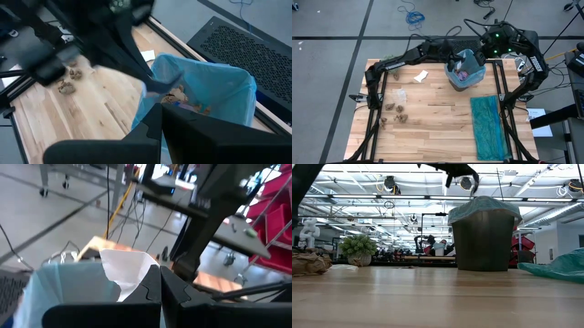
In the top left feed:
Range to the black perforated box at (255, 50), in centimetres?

Roughly 72.8 centimetres.

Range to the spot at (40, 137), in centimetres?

Roughly 59.3 centimetres.

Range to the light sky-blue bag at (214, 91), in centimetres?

Roughly 35.5 centimetres.

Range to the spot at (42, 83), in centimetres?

Roughly 16.0 centimetres.

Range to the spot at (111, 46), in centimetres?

Roughly 16.6 centimetres.

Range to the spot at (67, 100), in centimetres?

Roughly 62.8 centimetres.

